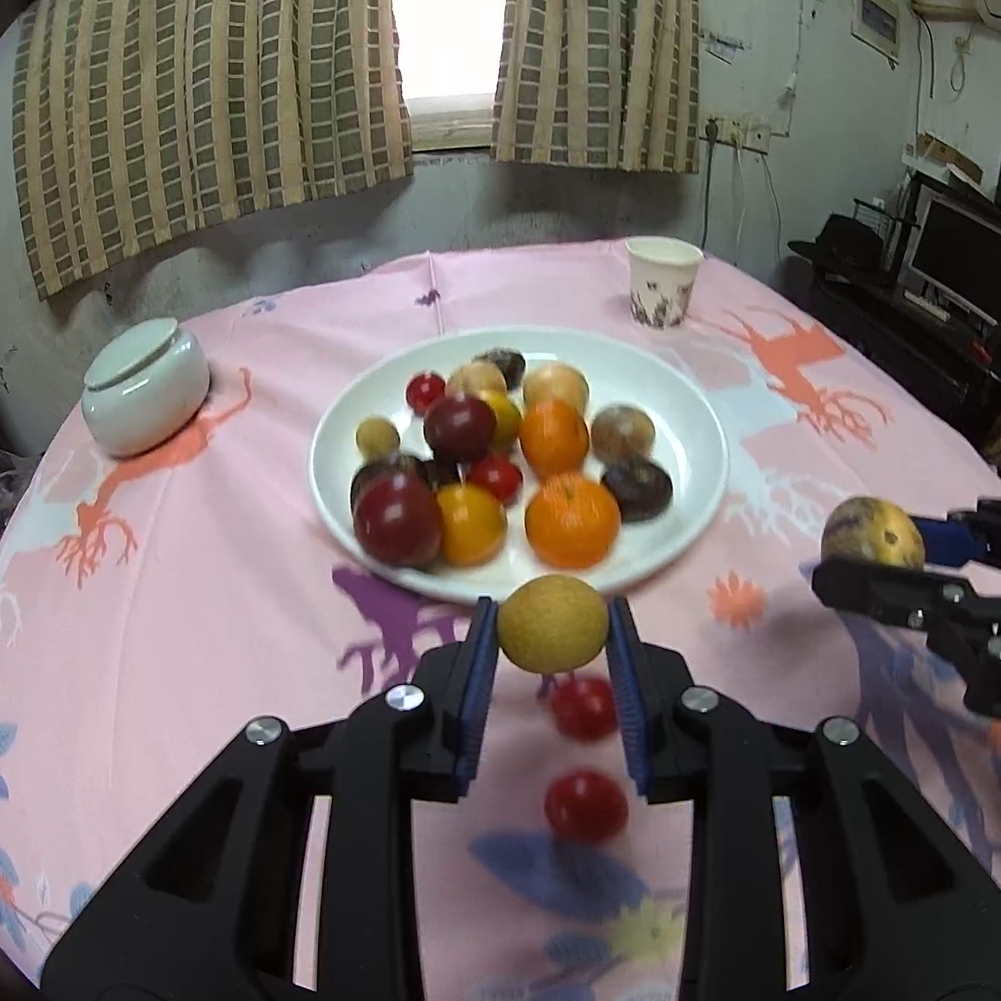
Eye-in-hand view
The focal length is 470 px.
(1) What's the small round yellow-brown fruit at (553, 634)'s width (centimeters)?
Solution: 2.7
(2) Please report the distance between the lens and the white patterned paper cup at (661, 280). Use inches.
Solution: 15.1
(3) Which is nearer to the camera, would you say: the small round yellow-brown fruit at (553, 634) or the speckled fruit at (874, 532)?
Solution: small round yellow-brown fruit
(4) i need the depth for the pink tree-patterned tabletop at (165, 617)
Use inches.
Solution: 7.8
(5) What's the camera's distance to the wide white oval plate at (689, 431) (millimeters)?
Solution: 301
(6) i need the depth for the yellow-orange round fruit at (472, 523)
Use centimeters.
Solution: 21.8
